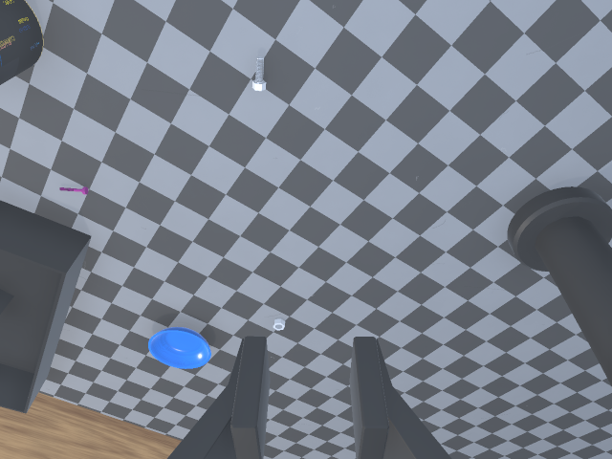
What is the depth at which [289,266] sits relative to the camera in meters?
0.47

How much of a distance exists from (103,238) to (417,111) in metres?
0.34

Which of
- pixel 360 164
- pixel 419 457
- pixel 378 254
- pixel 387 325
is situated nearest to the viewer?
pixel 419 457

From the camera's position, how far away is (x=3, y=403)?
56.6 cm

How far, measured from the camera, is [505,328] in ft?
1.69

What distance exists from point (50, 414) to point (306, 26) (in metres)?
0.97

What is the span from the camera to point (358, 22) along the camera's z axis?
1.032 ft

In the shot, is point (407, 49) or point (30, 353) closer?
point (407, 49)

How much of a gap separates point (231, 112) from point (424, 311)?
31.1 centimetres

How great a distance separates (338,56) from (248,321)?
1.072 feet

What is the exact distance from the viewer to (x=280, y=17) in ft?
1.03

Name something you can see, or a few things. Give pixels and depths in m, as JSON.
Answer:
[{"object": "nut", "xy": [278, 324], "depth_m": 0.526}, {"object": "bowl", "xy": [180, 348], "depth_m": 0.557}, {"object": "bolt", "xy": [259, 80], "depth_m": 0.337}]

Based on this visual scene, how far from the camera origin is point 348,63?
33.3cm

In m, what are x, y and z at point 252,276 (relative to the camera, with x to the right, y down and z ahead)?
(-0.059, 0.052, 0.478)

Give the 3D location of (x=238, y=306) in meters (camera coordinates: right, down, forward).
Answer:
(-0.079, 0.091, 0.509)

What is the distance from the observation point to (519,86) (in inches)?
13.34

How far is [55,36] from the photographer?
12.94 inches

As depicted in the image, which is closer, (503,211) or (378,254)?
(503,211)
